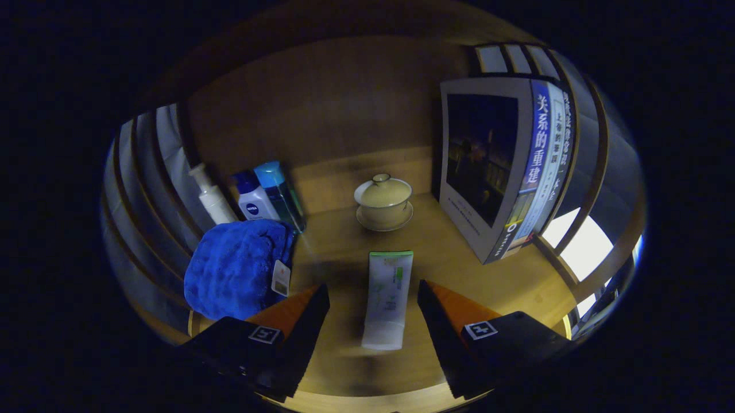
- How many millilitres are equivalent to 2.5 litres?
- 2,500 millilitres
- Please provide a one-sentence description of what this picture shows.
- A fisheye view shows a two-jawed gripper facing a wooden surface that holds a lidded bowl, a white tube, a blue folded cloth, several bottles and a group of upright books.
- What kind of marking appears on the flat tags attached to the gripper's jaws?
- Black-and-white square fiducial-style markers
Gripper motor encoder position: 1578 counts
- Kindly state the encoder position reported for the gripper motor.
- The gripper motor encoder position is 1578 counts.
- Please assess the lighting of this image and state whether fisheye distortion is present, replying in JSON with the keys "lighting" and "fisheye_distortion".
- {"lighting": "dim", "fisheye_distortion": true}
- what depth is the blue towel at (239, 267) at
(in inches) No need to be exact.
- 7 in
